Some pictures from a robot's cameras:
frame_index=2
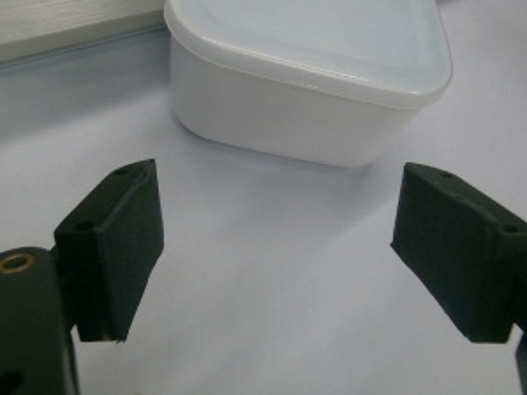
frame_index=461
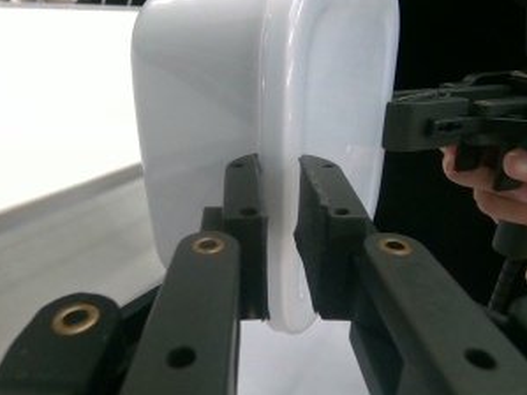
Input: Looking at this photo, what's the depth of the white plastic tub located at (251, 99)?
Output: 127 mm
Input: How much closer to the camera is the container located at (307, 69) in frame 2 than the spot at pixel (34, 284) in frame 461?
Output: 169 mm
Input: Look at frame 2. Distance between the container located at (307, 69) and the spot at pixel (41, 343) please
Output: 123 mm
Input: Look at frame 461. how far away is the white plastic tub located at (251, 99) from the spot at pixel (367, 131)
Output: 92 mm
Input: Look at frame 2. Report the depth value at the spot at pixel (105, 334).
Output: 77 mm
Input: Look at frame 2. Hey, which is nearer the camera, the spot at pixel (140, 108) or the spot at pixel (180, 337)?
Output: the spot at pixel (180, 337)
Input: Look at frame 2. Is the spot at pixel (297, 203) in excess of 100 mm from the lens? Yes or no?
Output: yes
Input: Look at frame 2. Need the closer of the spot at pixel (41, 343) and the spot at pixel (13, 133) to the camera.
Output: the spot at pixel (41, 343)
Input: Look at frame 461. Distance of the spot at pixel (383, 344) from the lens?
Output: 71 mm
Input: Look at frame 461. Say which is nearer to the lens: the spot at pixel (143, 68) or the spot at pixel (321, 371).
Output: the spot at pixel (143, 68)
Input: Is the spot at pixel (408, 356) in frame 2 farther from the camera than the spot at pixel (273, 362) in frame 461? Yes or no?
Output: no
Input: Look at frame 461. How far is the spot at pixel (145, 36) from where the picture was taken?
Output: 159 mm
